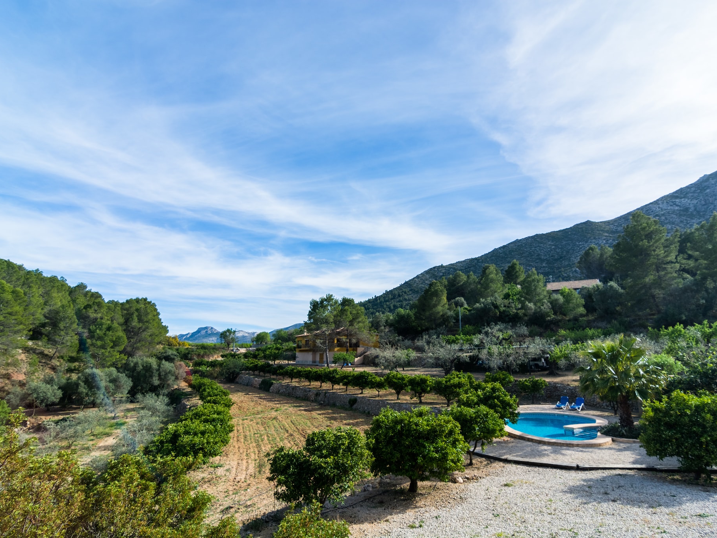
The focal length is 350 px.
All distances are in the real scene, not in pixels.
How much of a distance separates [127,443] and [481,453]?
54.5ft

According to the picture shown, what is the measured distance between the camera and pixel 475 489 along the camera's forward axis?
10.1 meters

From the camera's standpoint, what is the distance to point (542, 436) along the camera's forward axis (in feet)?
51.2

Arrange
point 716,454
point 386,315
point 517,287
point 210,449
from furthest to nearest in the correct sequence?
point 386,315 > point 517,287 > point 210,449 > point 716,454

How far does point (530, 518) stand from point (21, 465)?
31.2ft

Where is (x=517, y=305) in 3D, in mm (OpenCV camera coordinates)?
(19800, 4614, 41835)

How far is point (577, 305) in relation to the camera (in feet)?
128

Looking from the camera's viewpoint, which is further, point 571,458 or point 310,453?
point 571,458

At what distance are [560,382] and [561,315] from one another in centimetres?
2009

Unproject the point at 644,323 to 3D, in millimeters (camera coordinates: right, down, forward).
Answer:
(29182, 5607, 33840)

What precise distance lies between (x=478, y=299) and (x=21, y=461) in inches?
2077

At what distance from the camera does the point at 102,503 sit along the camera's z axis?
545 cm

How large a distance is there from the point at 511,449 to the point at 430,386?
9626mm

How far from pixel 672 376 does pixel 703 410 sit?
7.68m

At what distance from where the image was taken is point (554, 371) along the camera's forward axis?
28112mm

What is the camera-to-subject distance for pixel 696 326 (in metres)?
23.0

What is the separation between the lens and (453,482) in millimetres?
10968

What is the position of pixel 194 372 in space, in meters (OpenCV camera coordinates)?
(-23.94, 15.26, 51.97)

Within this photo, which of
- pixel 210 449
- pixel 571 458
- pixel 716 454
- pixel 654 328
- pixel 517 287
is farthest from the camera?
pixel 517 287

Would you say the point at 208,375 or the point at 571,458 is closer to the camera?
the point at 571,458

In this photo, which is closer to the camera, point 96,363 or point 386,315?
point 96,363

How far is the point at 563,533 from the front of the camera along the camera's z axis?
23.0ft

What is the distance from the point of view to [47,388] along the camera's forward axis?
2709 centimetres
